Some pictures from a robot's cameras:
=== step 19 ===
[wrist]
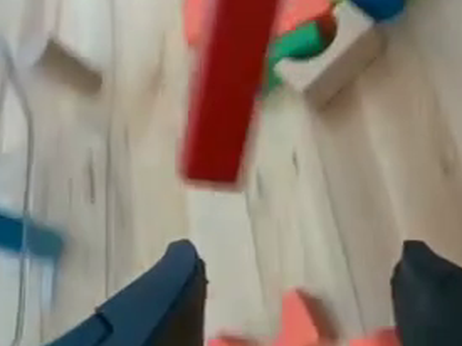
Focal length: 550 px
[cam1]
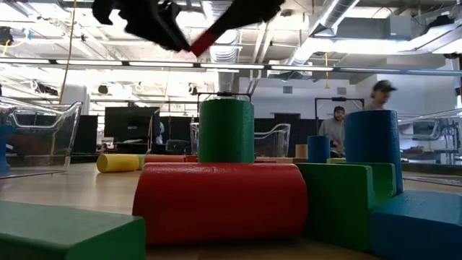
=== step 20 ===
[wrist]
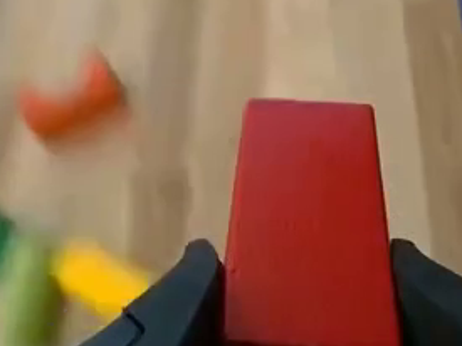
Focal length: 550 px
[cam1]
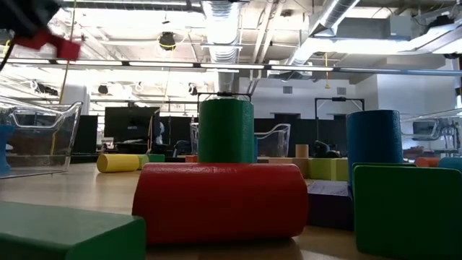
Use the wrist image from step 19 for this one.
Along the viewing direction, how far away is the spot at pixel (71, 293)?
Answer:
39.2 cm
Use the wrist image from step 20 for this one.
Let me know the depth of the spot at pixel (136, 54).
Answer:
37.9 cm
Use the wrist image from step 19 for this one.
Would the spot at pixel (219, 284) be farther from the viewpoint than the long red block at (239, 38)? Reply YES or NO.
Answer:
YES
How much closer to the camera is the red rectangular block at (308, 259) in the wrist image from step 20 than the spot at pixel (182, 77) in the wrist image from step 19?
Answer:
32.1 cm
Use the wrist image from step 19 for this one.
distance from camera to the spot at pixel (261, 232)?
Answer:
33.8 cm
